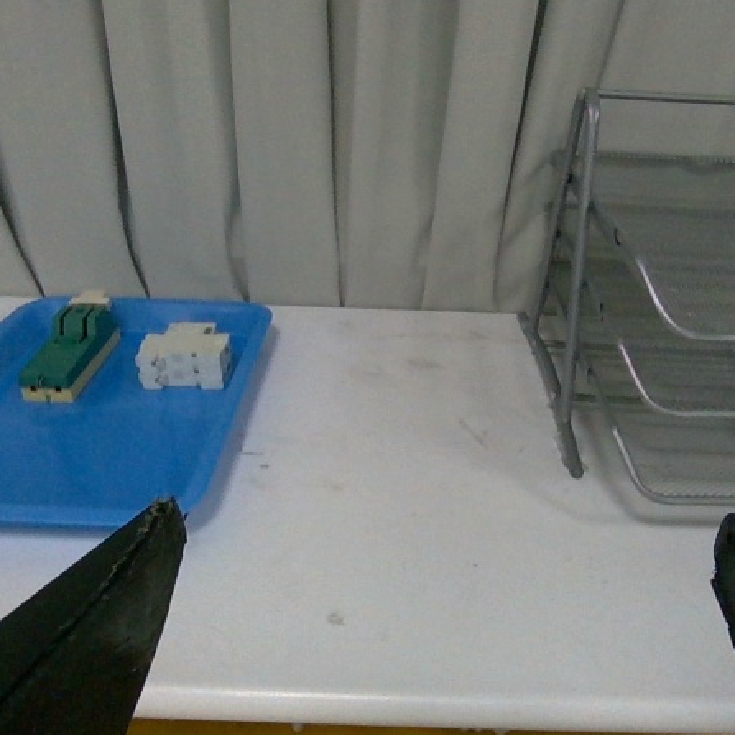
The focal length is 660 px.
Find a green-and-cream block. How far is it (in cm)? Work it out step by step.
Pixel: (69, 351)
Edges: (51, 337), (98, 370)
Apparent size = sqrt((98 - 51)^2 + (370 - 337)^2) = 57 px
True size ≈ 5.3 cm
Distance from the camera = focal length * true size / apparent size = 660 * 5.3 / 57 = 61.4 cm
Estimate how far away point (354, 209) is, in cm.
66.2
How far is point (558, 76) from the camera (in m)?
0.589
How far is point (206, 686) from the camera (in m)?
0.350
